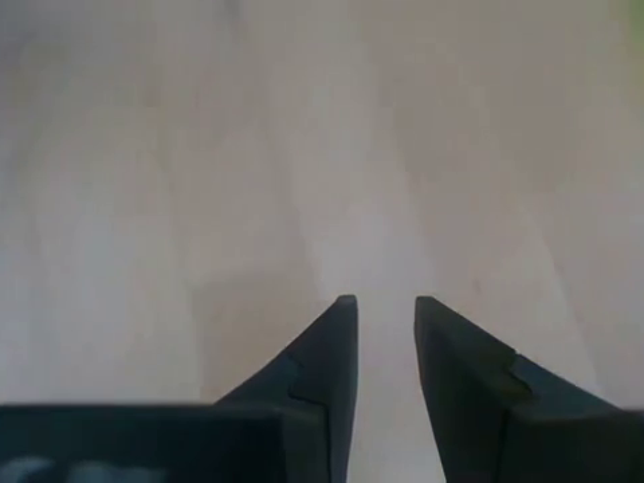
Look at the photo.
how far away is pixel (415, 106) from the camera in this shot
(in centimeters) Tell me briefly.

The range from the camera to pixel (415, 106) is 18.1cm.

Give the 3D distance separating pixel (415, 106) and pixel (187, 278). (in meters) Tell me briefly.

A straight line from pixel (415, 106) to pixel (187, 278) would be 0.115m long.

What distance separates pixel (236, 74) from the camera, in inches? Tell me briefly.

Pixel (236, 74) sits 7.1in from the camera.

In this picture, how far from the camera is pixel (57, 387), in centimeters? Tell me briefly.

Measured from the camera, pixel (57, 387) is 14.7cm away.

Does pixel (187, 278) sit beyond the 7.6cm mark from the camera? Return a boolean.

true

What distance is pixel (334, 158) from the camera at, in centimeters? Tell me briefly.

In this image, the depth of pixel (334, 158) is roughly 17.3cm.

